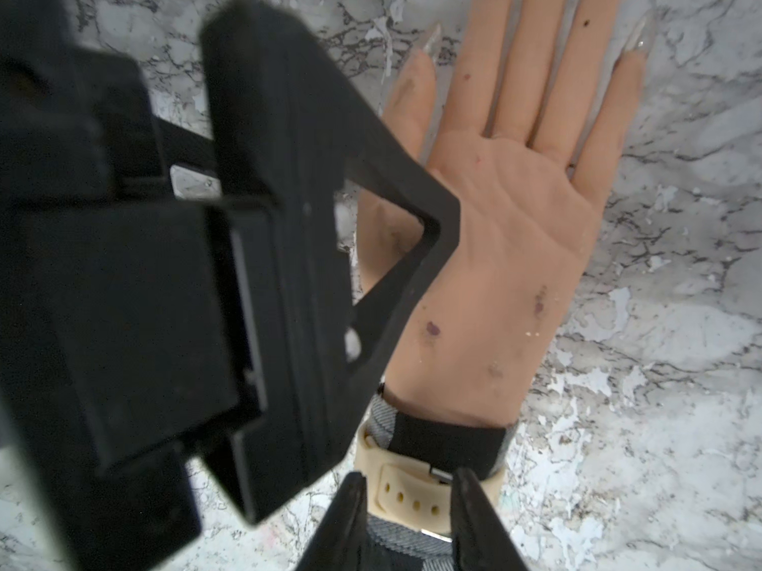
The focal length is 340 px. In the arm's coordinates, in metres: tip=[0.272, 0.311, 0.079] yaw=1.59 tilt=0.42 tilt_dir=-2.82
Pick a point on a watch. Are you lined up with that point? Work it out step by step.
Watch: at (406, 500)
Where the gripper would land: (420, 401)
Gap right in the picture ≈ 0.001 m
Gap up in the picture ≈ -0.009 m
Picture right, in the arm's axes = (cos(yaw), sin(yaw)) = (cos(1.59), sin(1.59)) = (-0.019, 1.000)
Picture up, in the arm's axes = (-sin(yaw), cos(yaw)) = (-1.000, -0.019)
Move = gap right × picture right + gap up × picture up = 0.001 × (-0.019, 1.000) + (-0.009) × (-1.000, -0.019) = (0.009, 0.001) m
Goal = tip + move = (0.272, 0.311) + (0.009, 0.001) = (0.281, 0.312) m
Length of the move = √(0.009² + 0.001²) = 0.009 m
Lined up (within 0.02 m)? 0.009 < 0.02, so yes
